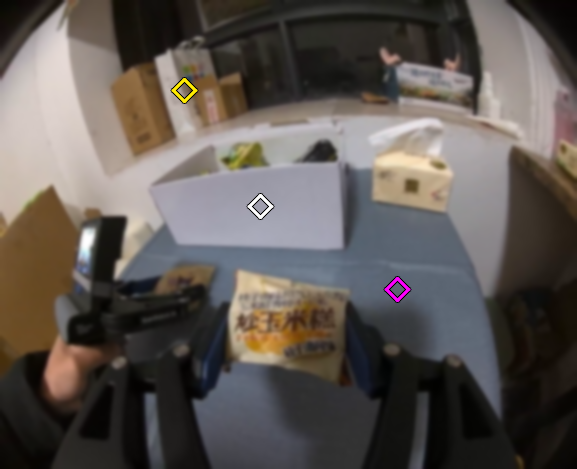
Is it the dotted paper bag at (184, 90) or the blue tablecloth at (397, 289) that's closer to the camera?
the blue tablecloth

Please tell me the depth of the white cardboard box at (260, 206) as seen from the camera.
26.4 centimetres

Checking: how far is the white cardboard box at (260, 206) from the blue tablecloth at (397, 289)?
18.7 centimetres

